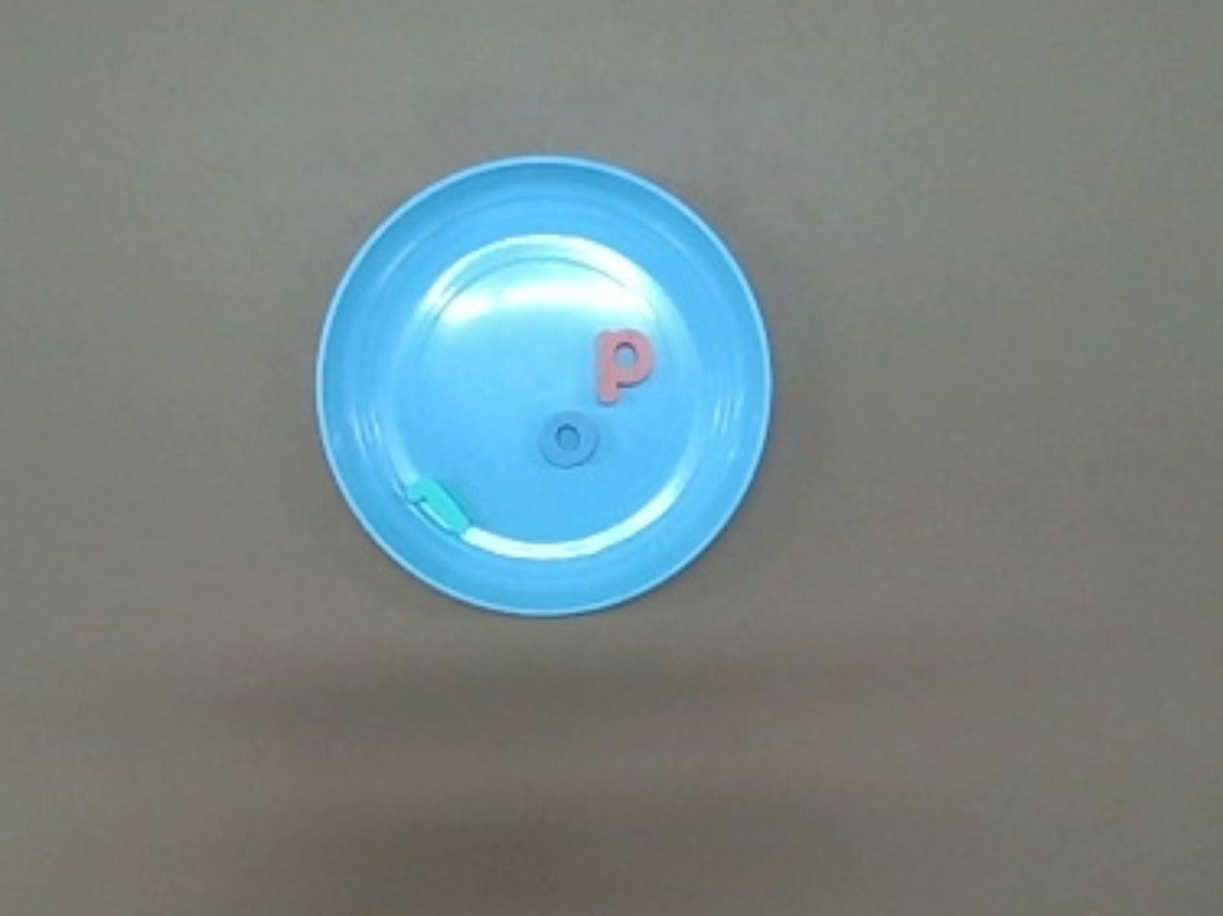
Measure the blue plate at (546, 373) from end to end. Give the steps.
Actual span ≈ 19.7 cm
Edges: (384, 225), (704, 546)
Apparent span = √((704 - 384)² + (546 - 225)²) = 453 px
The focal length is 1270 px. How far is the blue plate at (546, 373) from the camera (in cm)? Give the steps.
Distance from the camera = focal length × actual span / apparent span = 1270 × 19.7 / 453 = 55.2 cm
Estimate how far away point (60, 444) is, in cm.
58.3
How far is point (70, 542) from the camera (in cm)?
59.0
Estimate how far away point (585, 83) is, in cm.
54.8
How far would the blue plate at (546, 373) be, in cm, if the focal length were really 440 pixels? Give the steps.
Distance from the camera = focal length × actual span / apparent span = 440 × 19.7 / 453 = 19.1 cm
